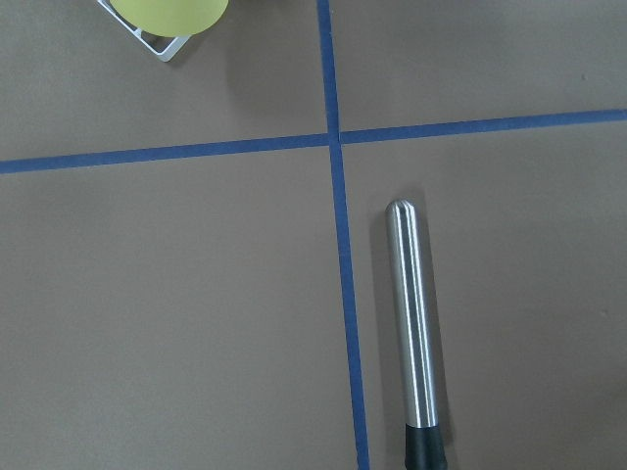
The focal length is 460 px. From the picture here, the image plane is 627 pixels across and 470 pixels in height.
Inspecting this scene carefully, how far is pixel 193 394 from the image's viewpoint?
1.197ft

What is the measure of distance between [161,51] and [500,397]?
38.6 cm

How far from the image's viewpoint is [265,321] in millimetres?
365

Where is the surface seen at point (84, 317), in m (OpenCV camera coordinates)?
(-0.183, 0.064, 0.363)

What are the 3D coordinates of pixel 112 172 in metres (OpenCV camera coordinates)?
(-0.161, -0.052, 0.363)

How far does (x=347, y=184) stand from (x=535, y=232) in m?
0.157

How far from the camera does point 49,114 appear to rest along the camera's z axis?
1.189 feet

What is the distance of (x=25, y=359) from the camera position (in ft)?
1.190

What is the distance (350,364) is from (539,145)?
0.767 feet

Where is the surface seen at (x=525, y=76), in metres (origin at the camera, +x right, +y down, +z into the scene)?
(0.171, -0.130, 0.368)

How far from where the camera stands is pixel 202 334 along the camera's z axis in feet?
1.197

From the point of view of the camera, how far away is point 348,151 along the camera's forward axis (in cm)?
36.6

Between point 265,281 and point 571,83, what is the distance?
295 millimetres

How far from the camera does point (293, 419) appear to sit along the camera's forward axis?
1.200 ft

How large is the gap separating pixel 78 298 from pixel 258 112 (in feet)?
0.677

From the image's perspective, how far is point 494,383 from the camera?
368mm

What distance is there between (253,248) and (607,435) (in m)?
0.326

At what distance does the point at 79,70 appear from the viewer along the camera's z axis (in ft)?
1.190
